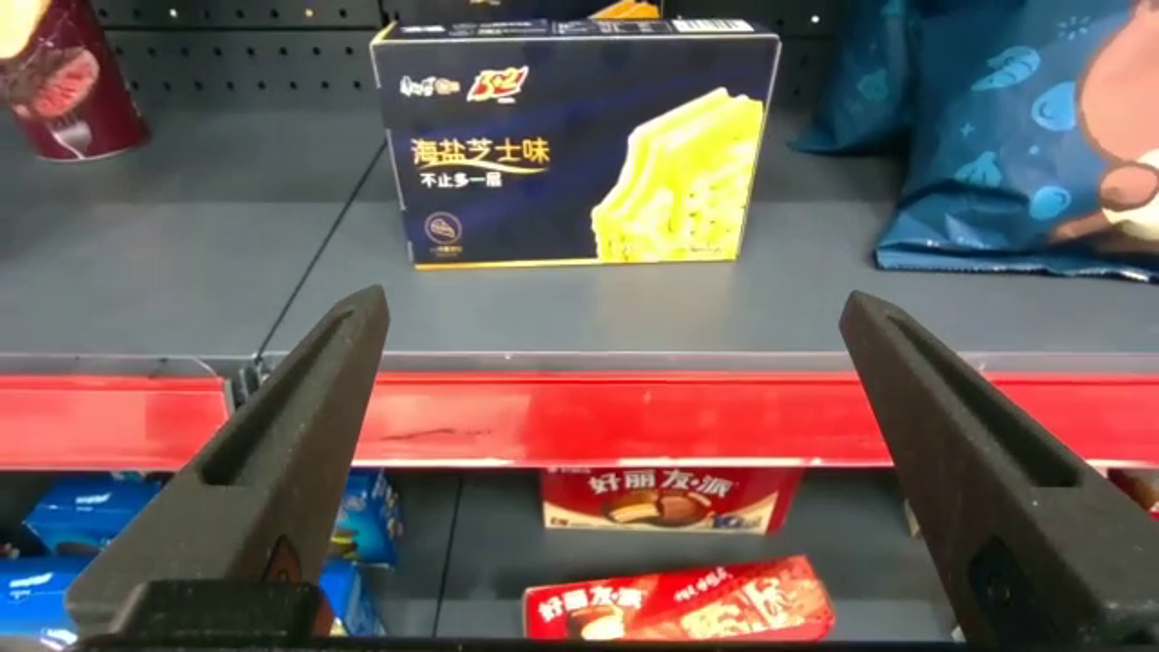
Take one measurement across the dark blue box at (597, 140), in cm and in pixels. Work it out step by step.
Actual size ≈ 15.7 cm
Endpoints: (389, 146), (761, 137)
Apparent size = √((761 - 389)² + (146 - 137)²) = 372 px
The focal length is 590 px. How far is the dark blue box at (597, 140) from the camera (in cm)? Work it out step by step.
Distance = focal length × actual size / apparent size = 590 × 15.7 / 372 = 24.9 cm
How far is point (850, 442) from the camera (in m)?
0.24
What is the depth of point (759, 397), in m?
0.23
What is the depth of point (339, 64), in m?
0.44
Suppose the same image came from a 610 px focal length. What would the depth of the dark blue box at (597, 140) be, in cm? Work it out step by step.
Distance = focal length × actual size / apparent size = 610 × 15.7 / 372 = 25.7 cm
